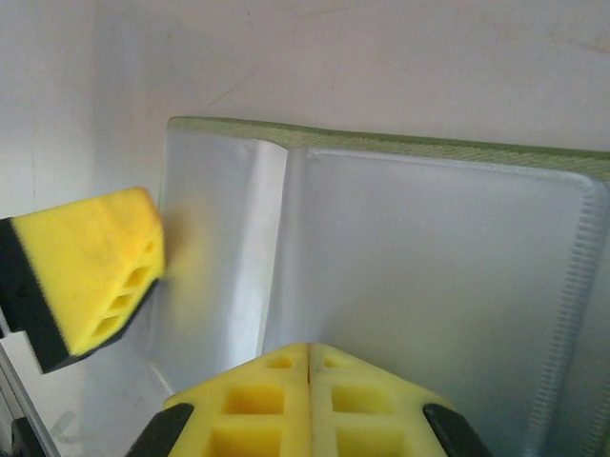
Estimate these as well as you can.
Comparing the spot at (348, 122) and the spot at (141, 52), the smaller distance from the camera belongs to the spot at (348, 122).
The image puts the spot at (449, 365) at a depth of 7.9 centimetres.
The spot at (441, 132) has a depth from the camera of 7.9 centimetres.
